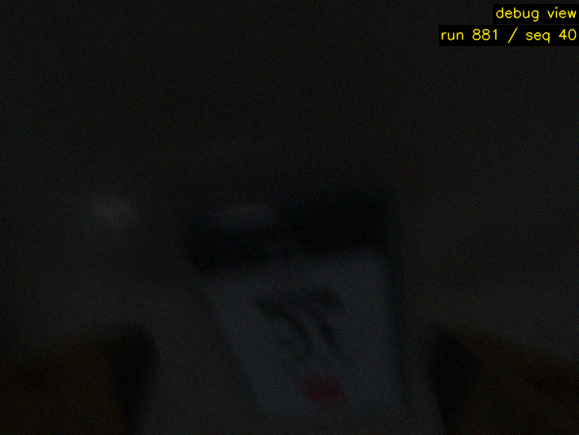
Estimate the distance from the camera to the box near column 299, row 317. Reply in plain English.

Somewhere near 94 mm.

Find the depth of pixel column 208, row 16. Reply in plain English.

67 mm from the camera.

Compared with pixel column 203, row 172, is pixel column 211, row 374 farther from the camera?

Yes

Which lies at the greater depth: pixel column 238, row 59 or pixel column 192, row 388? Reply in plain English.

pixel column 192, row 388

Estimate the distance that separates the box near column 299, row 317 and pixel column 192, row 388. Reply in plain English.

Estimated: 67 mm.

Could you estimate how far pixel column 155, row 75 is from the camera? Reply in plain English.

I'd say 73 mm.

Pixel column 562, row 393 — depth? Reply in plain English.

I'd estimate 67 mm.

